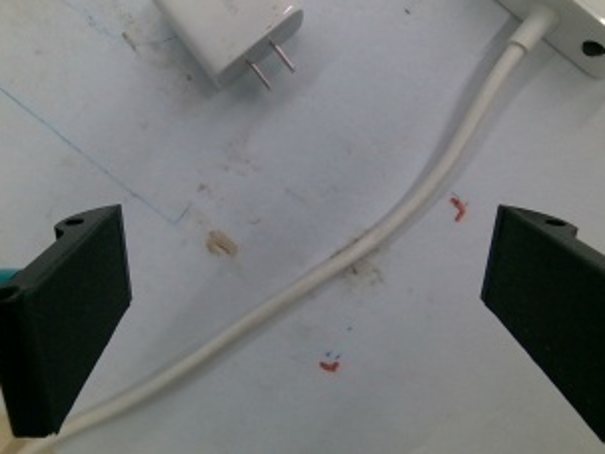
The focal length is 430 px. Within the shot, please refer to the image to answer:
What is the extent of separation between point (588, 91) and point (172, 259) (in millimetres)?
206

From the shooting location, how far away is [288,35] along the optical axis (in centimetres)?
19.2

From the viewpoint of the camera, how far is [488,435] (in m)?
0.22

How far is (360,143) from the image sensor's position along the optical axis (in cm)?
20.4

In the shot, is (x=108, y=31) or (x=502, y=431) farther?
(x=502, y=431)

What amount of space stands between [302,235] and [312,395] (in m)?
0.08

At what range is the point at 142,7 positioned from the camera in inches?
7.68

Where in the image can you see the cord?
[362,243]

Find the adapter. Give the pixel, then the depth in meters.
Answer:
[224,23], 0.174 meters

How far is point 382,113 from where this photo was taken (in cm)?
20.3

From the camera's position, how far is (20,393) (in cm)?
6.6

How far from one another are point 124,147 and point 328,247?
0.354ft

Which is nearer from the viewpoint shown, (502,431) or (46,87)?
(46,87)

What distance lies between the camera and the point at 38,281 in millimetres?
67

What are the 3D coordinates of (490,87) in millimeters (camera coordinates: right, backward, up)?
(81, -193, 60)

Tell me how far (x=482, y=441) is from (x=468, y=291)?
0.07 meters

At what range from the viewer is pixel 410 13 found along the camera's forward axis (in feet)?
0.65

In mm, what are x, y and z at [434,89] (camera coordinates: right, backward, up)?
(60, -203, 63)
